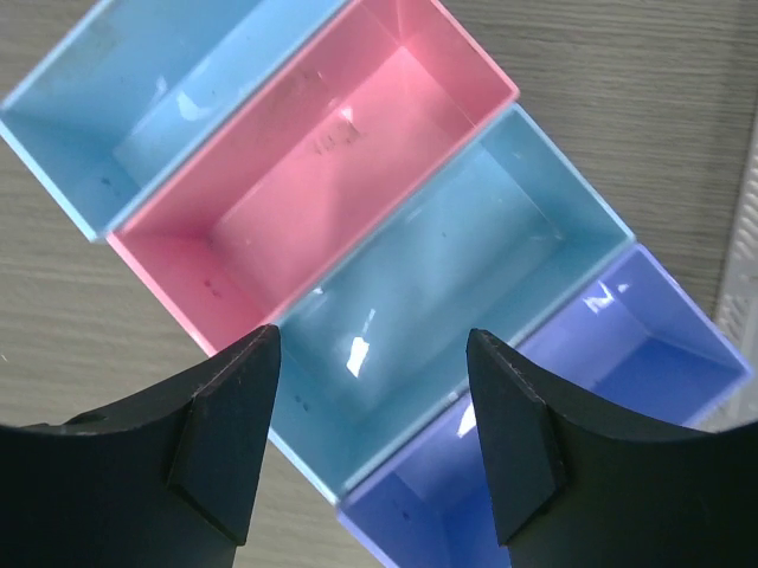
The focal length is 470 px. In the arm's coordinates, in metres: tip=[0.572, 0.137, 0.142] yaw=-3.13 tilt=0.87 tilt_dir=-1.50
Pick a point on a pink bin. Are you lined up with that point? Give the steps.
Pink bin: at (393, 88)
Going straight down, the gripper lands at: (390, 313)
Error right in the picture ≈ 0.001 m
Error up in the picture ≈ 0.126 m
Picture right, in the arm's axes = (cos(yaw), sin(yaw)) = (cos(-3.13), sin(-3.13)) = (-1.000, -0.012)
Picture up, in the arm's axes = (-sin(yaw), cos(yaw)) = (0.012, -1.000)
Move = error right × picture right + error up × picture up = 0.001 × (-1.000, -0.012) + 0.126 × (0.012, -1.000) = (0.001, -0.126) m
New position = tip + move = (0.572, 0.137) + (0.001, -0.126) = (0.573, 0.011) m
Length of the move = √(0.001² + (-0.126)²) = 0.126 m
Lined up (within 0.02 m)? 0.126 ≥ 0.02, so no
